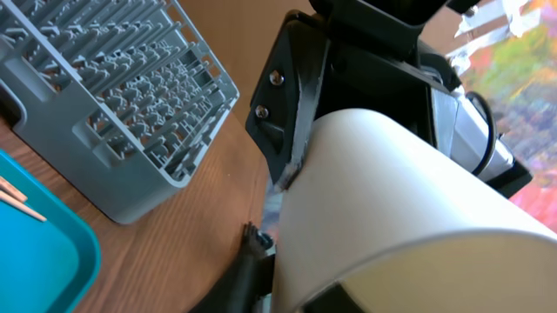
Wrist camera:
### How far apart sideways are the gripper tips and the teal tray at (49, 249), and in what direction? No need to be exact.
23 cm left

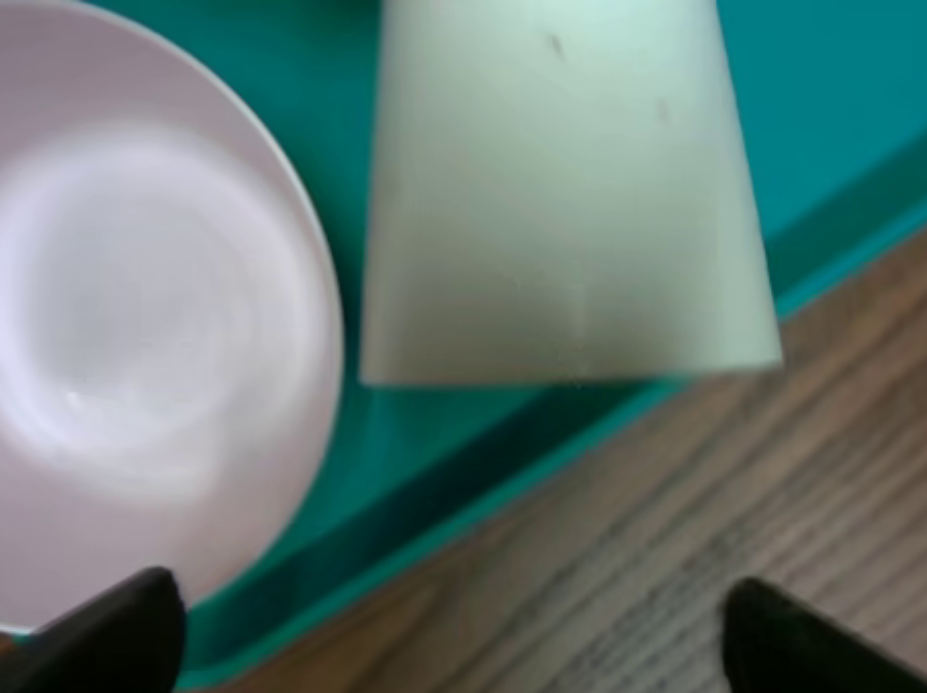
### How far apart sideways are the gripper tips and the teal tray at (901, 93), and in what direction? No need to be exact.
11 cm right

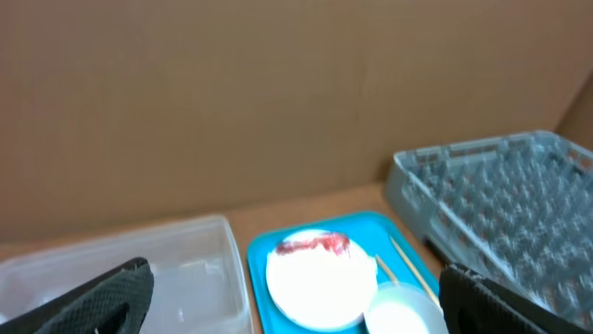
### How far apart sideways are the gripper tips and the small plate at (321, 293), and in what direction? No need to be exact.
4 cm right

